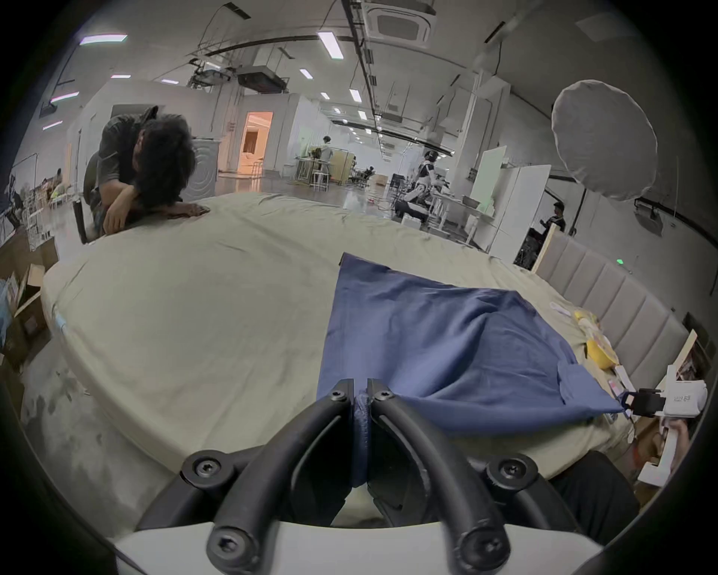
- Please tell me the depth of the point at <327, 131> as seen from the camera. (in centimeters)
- 617.1 centimeters
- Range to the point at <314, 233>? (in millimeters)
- 613 millimeters
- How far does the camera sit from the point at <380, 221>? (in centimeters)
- 99.3 centimeters
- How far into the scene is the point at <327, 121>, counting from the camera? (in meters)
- 6.003 meters
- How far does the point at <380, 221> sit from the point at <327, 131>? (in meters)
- 7.453 meters
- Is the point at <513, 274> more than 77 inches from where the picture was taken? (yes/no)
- No
